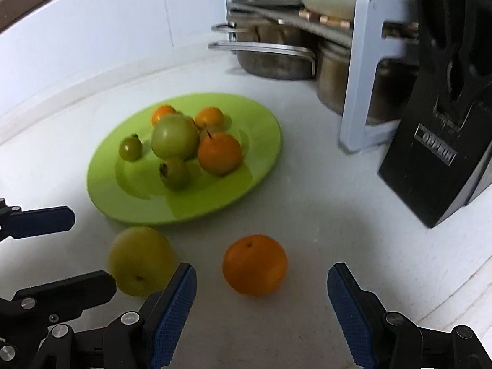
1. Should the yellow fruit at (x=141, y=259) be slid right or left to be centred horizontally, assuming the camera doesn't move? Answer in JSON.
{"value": "right"}
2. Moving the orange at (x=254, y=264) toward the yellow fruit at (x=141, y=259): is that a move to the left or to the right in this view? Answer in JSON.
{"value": "left"}
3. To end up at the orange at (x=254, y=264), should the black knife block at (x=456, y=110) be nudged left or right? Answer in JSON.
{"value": "left"}
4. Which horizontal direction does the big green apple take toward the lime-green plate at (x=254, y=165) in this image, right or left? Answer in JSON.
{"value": "right"}
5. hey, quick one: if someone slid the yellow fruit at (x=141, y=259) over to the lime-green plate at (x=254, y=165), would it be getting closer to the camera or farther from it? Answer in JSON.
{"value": "farther"}
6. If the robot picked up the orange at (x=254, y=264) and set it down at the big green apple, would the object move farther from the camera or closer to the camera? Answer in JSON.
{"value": "farther"}
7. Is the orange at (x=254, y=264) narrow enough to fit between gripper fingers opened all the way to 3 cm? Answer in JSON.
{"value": false}
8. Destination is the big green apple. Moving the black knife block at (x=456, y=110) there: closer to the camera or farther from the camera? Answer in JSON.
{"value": "farther"}
